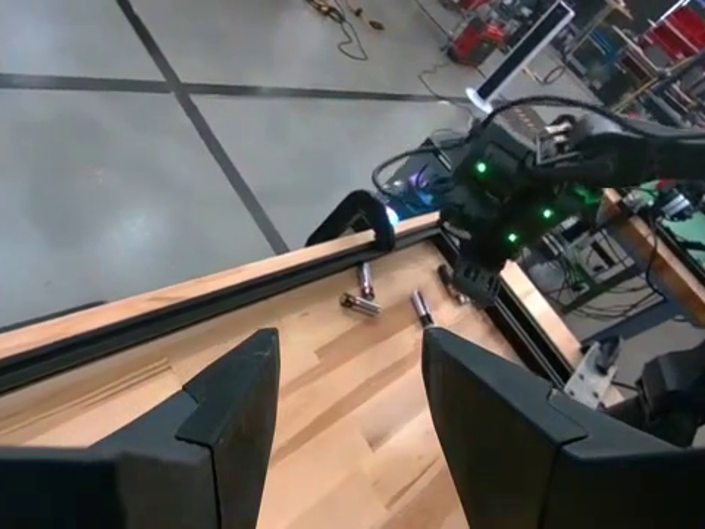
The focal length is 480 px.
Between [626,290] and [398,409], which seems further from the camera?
[626,290]

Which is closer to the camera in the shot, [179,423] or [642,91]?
[179,423]

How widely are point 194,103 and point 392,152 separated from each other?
3.952ft

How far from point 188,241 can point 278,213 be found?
441mm

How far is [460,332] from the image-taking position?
0.655 meters

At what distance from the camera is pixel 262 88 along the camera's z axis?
238.7cm

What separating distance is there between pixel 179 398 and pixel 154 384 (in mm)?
342

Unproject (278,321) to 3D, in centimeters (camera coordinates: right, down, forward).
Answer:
(-7.7, 5.8, 48.3)

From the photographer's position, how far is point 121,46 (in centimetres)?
194.7

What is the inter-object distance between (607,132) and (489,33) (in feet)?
15.088

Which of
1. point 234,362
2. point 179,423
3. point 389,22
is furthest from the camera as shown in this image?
point 389,22

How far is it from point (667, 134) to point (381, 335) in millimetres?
341

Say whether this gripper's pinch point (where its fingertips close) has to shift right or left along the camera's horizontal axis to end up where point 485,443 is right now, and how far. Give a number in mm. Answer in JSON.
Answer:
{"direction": "right", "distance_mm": 20}

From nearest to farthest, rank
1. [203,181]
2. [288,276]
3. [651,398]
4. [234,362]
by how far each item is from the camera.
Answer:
[234,362], [288,276], [651,398], [203,181]

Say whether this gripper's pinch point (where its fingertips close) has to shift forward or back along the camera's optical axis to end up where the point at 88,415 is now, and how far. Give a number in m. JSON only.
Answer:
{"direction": "forward", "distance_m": 0.221}

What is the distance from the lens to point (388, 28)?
13.182 ft

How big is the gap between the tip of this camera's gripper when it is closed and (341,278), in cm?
46.8

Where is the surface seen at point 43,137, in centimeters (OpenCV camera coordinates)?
(-100.2, -41.2, 145.7)

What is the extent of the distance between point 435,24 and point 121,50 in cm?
374.1

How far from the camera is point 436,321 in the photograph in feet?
2.098

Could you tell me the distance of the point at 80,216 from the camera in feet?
4.518

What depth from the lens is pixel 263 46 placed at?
2654 millimetres

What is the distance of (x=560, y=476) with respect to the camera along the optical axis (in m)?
0.061

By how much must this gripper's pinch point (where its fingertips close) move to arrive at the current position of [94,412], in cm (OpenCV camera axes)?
(-19.1, 8.9, 22.4)

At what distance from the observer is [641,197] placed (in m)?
1.541

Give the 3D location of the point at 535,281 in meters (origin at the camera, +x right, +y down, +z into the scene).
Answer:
(0.960, 0.090, 2.598)

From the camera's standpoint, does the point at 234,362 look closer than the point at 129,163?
Yes
